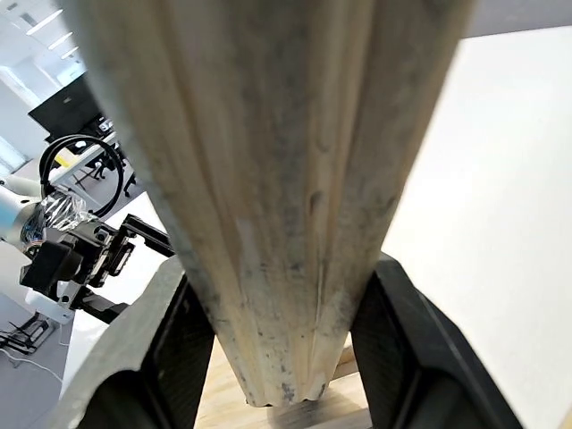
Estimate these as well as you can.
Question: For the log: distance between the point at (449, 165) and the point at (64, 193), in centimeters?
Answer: around 35.9 cm

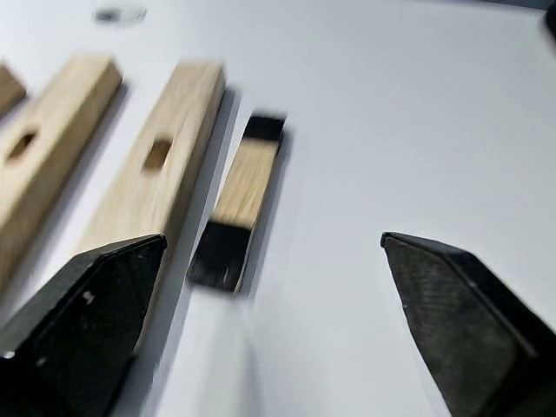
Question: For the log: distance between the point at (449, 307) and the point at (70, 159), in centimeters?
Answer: around 20.4 cm

